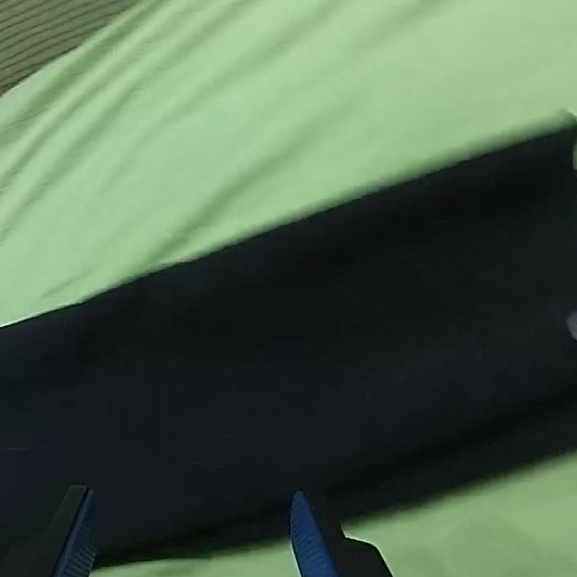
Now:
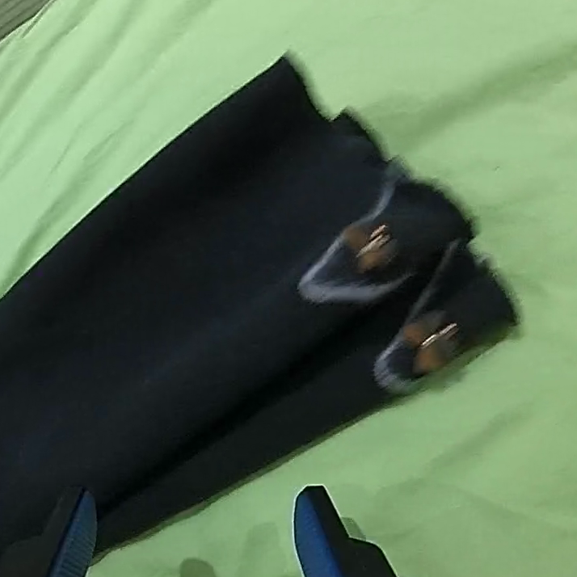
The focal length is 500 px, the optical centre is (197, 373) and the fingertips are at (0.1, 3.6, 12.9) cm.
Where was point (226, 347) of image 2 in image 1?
[482, 363]
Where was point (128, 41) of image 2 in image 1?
[344, 25]
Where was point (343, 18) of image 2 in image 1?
[563, 80]
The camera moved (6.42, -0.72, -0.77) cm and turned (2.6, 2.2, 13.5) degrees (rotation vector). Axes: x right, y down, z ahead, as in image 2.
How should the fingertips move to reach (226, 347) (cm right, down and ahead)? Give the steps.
Match in image 1: (482, 363)
Lens distortion: too large to triangulate
Estimated depth ~ 14.1 cm
Right of the camera = (x - centre x) * depth / focal length = (226 - 197) * 14.1 / 500 = 0.8 cm
Down from the camera = (y - centre y) * depth / focal length = (347 - 373) * 14.1 / 500 = -0.7 cm
Offset = (right, down, depth) - fingertips = (0.8, -0.7, 14.1) - (0.1, 3.6, 12.9) = (0.7, -4.3, 1.2) cm
Between the fingers? no
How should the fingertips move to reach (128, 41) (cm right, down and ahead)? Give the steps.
Match in image 1: (344, 25)
Lens distortion: too large to triangulate
Estimated depth ~ 22.8 cm
Right of the camera ~ -3.8 cm
Down from the camera ~ -18.2 cm
Offset = (right, down, depth) - fingertips = (-3.8, -18.2, 22.8) - (0.1, 3.6, 12.9) = (-3.9, -21.8, 9.9) cm
Between the fingers? no
